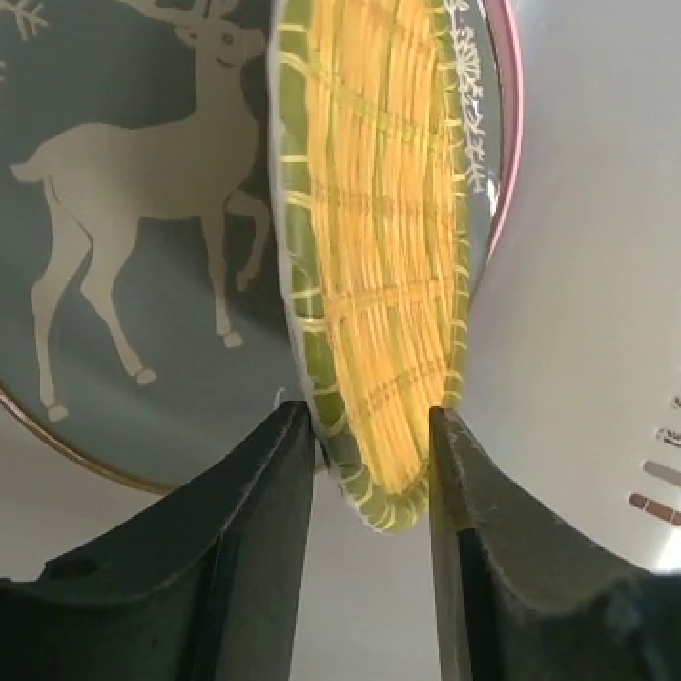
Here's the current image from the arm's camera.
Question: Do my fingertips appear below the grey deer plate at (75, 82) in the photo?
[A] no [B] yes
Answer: [B] yes

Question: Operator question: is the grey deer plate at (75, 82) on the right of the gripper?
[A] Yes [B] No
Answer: [B] No

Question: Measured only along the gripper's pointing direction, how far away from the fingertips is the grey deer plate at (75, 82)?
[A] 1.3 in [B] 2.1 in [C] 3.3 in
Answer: [C] 3.3 in

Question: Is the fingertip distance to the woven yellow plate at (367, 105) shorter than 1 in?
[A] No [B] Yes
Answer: [A] No

